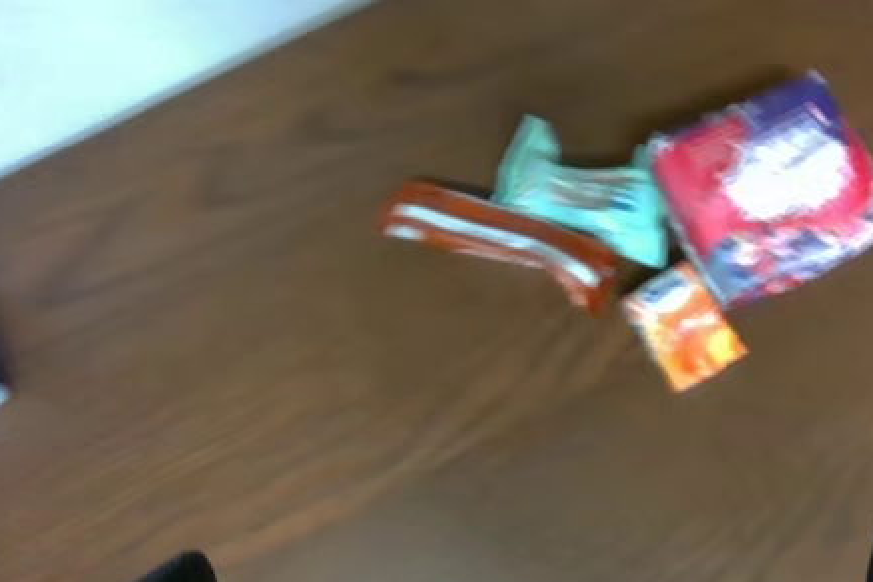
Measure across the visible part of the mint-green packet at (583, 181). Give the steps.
Actual size ≈ 11.2 cm
Edge pixels: (509, 150), (660, 213)
Apparent size = √((660 − 509)² + (213 − 150)²) = 164 px
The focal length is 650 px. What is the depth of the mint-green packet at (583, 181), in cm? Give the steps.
Distance = focal length × actual size / apparent size = 650 × 11.2 / 164 = 44.4 cm
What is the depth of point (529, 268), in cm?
47.0
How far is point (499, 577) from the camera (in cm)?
43.3
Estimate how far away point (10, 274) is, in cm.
47.3
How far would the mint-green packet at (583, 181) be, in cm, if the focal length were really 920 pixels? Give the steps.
Distance = focal length × actual size / apparent size = 920 × 11.2 / 164 = 62.8 cm
